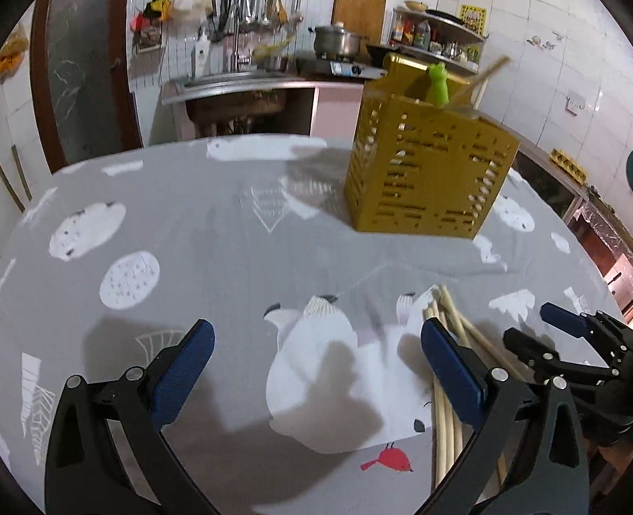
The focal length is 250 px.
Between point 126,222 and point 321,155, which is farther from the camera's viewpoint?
point 321,155

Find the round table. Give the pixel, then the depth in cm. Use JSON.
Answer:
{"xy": [194, 236], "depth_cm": 20.6}

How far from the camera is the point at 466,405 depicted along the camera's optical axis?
6.4 centimetres

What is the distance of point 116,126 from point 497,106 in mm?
2557

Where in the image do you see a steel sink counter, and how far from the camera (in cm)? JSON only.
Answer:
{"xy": [234, 83], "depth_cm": 72.2}

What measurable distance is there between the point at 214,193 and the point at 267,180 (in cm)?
6.2

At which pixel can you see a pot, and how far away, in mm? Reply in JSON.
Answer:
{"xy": [337, 40], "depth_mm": 891}

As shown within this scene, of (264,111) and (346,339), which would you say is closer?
(346,339)

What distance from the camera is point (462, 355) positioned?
0.078m

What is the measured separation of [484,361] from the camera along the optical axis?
15.3cm

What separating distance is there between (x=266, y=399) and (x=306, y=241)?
0.133 m

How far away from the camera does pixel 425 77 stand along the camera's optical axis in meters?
0.187

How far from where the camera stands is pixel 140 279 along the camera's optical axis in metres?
0.167

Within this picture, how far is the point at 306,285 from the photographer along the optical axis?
7.37 inches

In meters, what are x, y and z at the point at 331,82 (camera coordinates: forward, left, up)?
(0.880, -0.065, 0.739)

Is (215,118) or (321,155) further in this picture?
(215,118)

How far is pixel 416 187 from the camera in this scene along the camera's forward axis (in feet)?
0.666

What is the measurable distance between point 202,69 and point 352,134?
89.9cm

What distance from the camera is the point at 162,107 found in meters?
1.003

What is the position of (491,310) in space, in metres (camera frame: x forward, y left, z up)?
(0.186, -0.159, -0.049)
